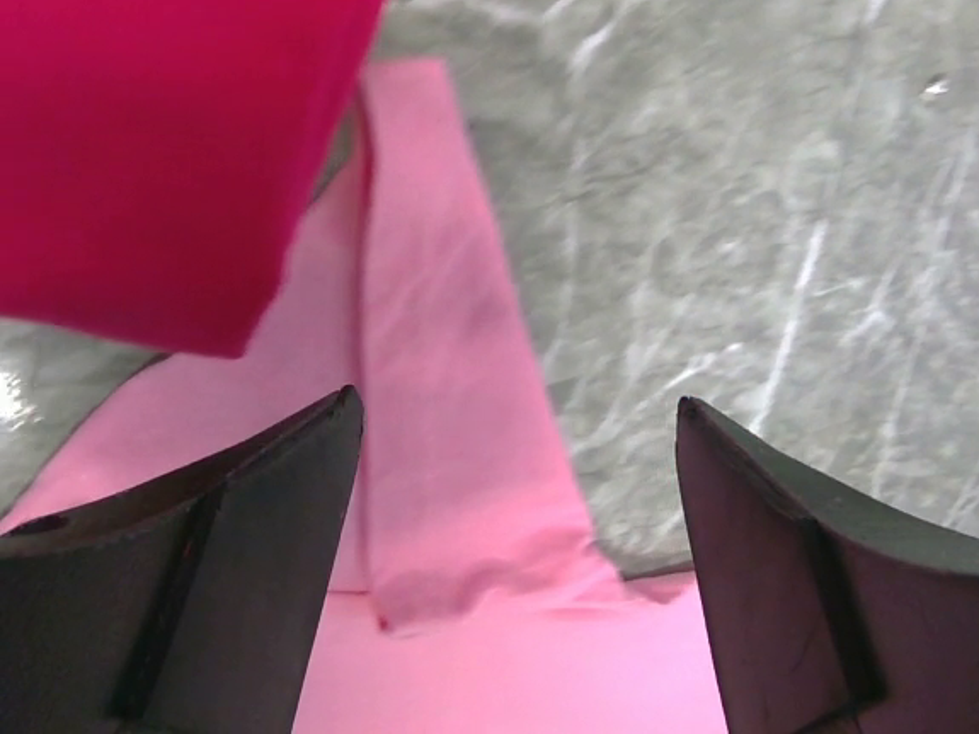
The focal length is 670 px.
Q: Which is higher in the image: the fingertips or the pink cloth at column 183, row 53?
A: the pink cloth at column 183, row 53
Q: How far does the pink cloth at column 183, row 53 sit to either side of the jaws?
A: left: 4.8 centimetres
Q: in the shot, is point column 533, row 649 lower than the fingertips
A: yes
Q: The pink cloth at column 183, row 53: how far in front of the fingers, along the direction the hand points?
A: 1.3 centimetres
